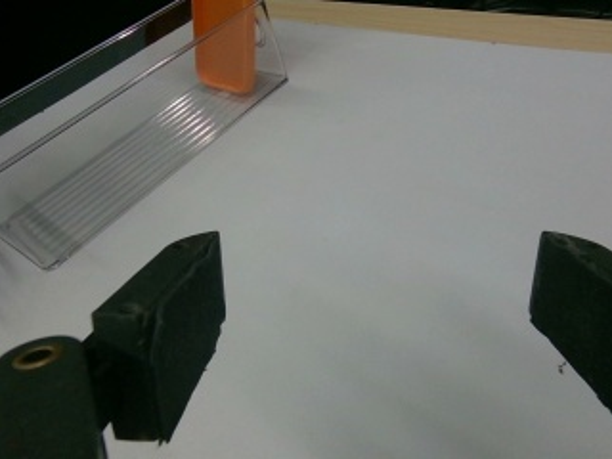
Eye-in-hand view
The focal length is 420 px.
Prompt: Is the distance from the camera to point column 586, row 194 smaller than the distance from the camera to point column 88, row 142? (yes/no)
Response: Yes

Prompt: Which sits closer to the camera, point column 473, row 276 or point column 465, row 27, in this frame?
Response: Point column 473, row 276

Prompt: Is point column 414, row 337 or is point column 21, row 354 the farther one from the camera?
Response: Point column 414, row 337

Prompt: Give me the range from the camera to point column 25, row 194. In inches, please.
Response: 14.2 inches

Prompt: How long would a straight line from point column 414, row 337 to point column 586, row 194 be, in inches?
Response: 4.9 inches

